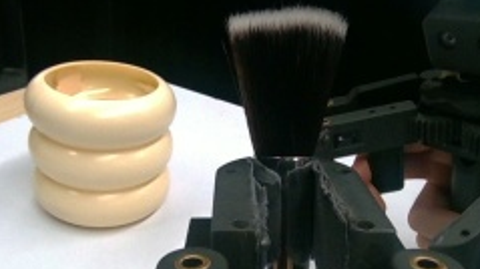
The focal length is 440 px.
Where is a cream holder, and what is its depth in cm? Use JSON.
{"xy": [101, 105], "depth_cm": 27.0}
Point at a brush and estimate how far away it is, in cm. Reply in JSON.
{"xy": [278, 71], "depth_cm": 8.4}
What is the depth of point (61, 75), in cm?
32.0
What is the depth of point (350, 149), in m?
0.205
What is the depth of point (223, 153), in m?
0.443
